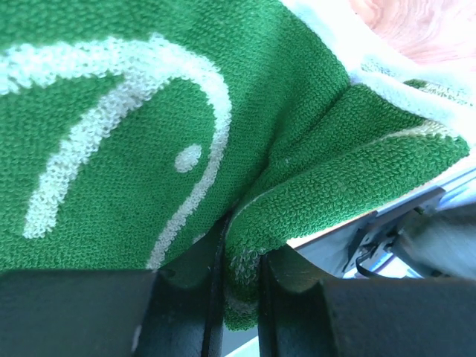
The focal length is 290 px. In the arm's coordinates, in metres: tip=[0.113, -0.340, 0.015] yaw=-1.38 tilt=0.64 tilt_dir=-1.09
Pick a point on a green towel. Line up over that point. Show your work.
Green towel: at (156, 117)
Where the gripper would land: (240, 220)
Gap right in the image ~ -0.033 m
Gap up in the image ~ 0.071 m
Image right, in the arm's axes = (cos(yaw), sin(yaw)) = (cos(-1.38), sin(-1.38)) = (0.190, -0.982)
Image up, in the arm's axes = (-sin(yaw), cos(yaw)) = (0.982, 0.190)
Move = gap right * image right + gap up * image up = -0.033 * (0.190, -0.982) + 0.071 * (0.982, 0.190) = (0.063, 0.046) m
Goal = tip + move = (0.113, -0.340) + (0.063, 0.046) = (0.176, -0.294) m
Distance to move = sqrt(0.063**2 + 0.046**2) = 0.078 m
Lined up already (within 0.02 m)? 0.078 >= 0.02, so no
